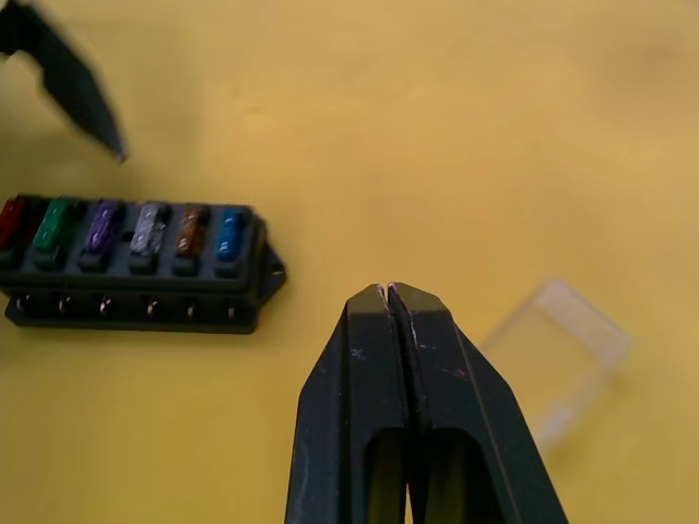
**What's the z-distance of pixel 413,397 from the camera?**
Maybe 6 cm.

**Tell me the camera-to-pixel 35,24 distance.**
Depth: 17 cm.

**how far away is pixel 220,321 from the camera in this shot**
Pixel 220,321 sits about 16 cm away.

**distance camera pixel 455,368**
Depth: 6 cm.

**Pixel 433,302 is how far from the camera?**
About 8 cm.

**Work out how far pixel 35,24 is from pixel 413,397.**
Around 21 cm.

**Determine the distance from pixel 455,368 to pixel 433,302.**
It's about 2 cm.

